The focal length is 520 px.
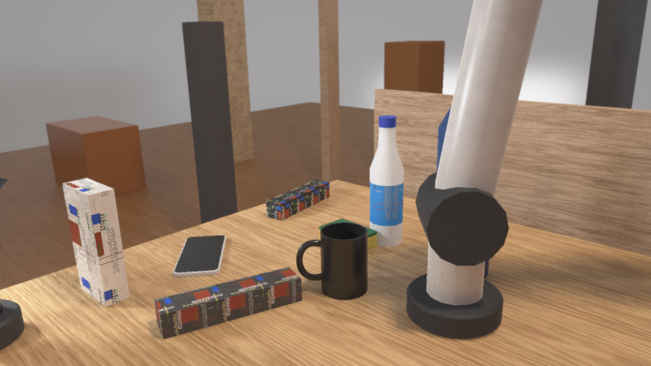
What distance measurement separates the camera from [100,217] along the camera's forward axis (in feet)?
2.353

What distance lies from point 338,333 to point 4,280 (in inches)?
82.26

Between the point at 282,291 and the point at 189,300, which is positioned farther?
the point at 282,291

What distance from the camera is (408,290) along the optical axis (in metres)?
0.708

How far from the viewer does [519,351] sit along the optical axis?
62.6 centimetres

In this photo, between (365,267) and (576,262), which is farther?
(576,262)

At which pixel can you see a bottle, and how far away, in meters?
(386, 186), 0.898 meters

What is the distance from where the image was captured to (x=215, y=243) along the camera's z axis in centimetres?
94.1

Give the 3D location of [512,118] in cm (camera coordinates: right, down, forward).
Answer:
(22.2, -7.6, 61.3)

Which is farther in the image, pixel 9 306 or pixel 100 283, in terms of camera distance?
pixel 100 283

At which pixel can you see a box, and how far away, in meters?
(297, 200), 1.102 meters

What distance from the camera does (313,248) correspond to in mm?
930

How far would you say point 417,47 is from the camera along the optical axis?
276.6cm

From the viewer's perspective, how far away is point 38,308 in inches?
29.53

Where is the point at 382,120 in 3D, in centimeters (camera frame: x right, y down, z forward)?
(9.7, -10.7, 88.2)

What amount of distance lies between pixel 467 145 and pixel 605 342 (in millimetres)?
303

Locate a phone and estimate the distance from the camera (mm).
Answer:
(200, 256), 888 mm

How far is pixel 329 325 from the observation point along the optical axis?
27.16 inches

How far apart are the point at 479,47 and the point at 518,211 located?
2.311 ft

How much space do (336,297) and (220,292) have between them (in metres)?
0.168

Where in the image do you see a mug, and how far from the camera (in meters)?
[340,260], 0.735 meters
